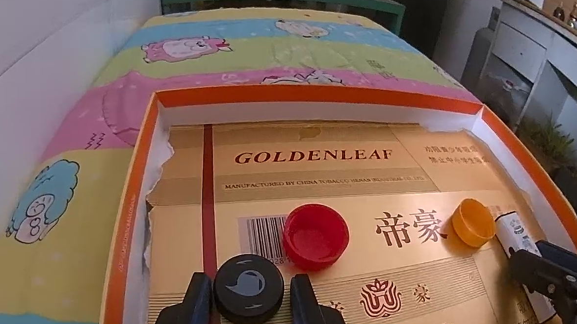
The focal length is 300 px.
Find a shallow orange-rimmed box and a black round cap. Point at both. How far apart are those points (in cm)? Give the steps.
Shallow orange-rimmed box: pixel (262, 103), depth ≈ 21.1 cm
Black round cap: pixel (249, 284), depth ≈ 11.9 cm
Difference across the image ≈ 10.5 cm
Depth difference = 21.1 - 11.9 = 9.2 cm
Distance = √(difference across the image² + depth difference²) = √(10.5² + 9.2²) = 14.0 cm
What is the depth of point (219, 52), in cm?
34.1
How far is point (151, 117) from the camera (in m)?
0.183
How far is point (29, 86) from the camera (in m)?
0.186
